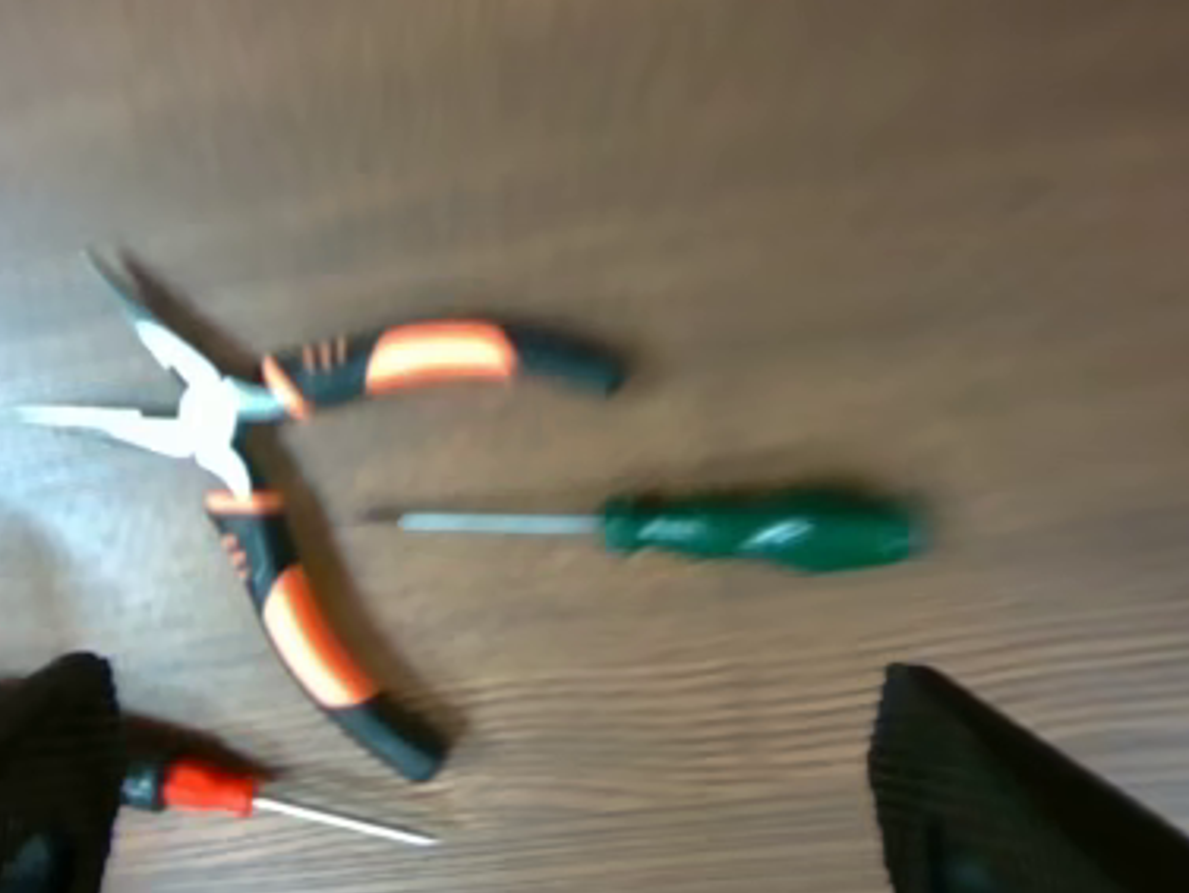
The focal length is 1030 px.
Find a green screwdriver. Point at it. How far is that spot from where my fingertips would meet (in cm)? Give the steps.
Where the fingertips would meet: pixel (493, 709), depth ≈ 9.5 cm
Green screwdriver: pixel (808, 528), depth ≈ 23.7 cm
Ahead = object depth − fingertip depth = 23.7 − 9.5 = 14.2 cm
Right of the fingertips ≈ 7.3 cm
Down from the fingertips ≈ 1.0 cm
Straight-line distance = √(ahead² + right² + down²) = √(14.2² + 7.3² + 1.0²) = 16.0 cm
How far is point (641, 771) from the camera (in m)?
0.25
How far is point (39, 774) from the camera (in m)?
0.08
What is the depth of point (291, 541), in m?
0.27
